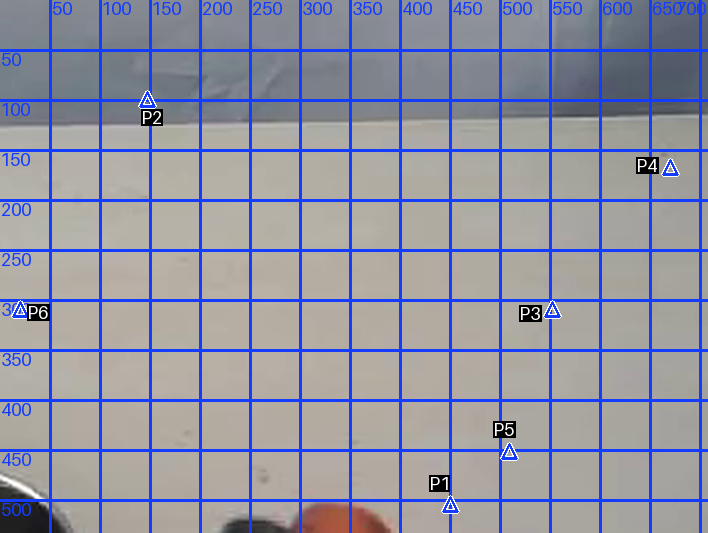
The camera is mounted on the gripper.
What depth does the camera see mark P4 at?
about 68.5 cm
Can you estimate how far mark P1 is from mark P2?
about 38.8 cm
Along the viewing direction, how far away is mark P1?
about 42.5 cm
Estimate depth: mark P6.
about 52.1 cm
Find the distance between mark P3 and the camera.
about 54.4 cm
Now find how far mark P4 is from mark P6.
about 36.9 cm
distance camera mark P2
about 72.7 cm
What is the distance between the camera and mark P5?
about 45.3 cm
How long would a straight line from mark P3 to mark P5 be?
about 10.8 cm
